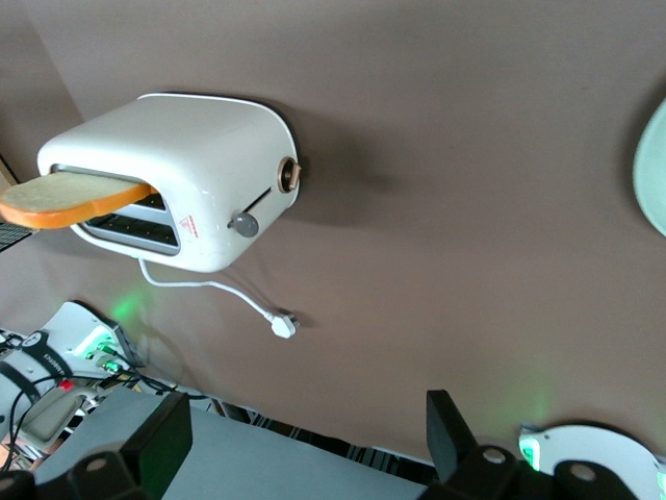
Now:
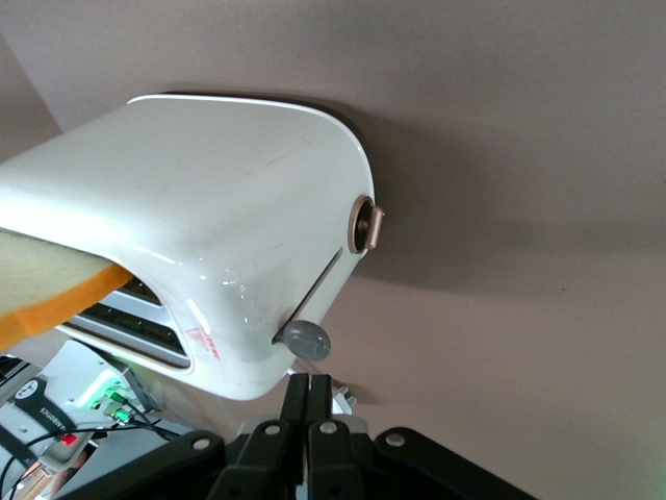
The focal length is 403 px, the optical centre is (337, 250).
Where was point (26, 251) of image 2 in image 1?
[87, 179]
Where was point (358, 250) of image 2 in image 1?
[285, 191]
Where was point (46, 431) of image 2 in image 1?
[48, 374]
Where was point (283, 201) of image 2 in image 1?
[235, 152]
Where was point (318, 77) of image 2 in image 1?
[261, 85]
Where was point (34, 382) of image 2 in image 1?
[38, 334]
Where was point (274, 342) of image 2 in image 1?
[228, 226]
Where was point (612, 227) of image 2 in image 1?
[432, 176]
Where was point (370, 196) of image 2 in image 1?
[294, 159]
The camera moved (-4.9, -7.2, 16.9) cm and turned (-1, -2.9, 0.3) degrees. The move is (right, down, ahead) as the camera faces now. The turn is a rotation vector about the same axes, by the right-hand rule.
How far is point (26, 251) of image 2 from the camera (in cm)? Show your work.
Match in image 1: (87, 179)
Lens distortion: small
Corrected for the turn = (87, 179) rotated by (1, 2.9, -0.3) degrees = (113, 175)
Disparity in x = 113 - 26 = 87 px
Pixels from centre = 113 - 337 = -224 px
Depth = (focal length * move right - pixels from centre * move ahead) / disparity = (403 * (-4.9) - (-224) * 16.9) / 87 = (-1974.7 - (-3785.6)) / 87 = 1810.9 / 87 = 20.8 cm
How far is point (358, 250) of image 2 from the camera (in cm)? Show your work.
Match in image 1: (285, 191)
Lens distortion: small
Corrected for the turn = (285, 191) rotated by (1, 2.9, -0.3) degrees = (305, 184)
Disparity in y = 184 - 250 = -66 px
Pixels from centre = 184 - 250 = -66 px
Depth = (focal length * move down - pixels from centre * move ahead) / disparity = (403 * (-7.2) - (-66) * 16.9) / (-66) = (-2901.6 - (-1115.4)) / (-66) = -1786.2 / (-66) = 27.1 cm
